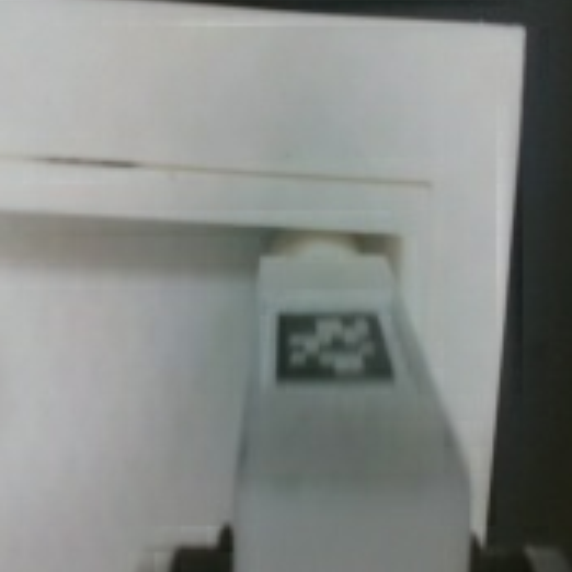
> the depth at the point at (432, 304) in cm? Tell me briefly.
The point at (432, 304) sits 12.7cm from the camera.
> Find the distance between the point at (287, 41) and the camera. In cm, please. Use a full sentence.
The camera's distance to the point at (287, 41) comes out to 11.7cm.
> If you stretched a string from the point at (287, 41) straight to the point at (432, 304), how long would it be in cm? Use a full sentence.
From the point at (287, 41) to the point at (432, 304) it is 5.0cm.
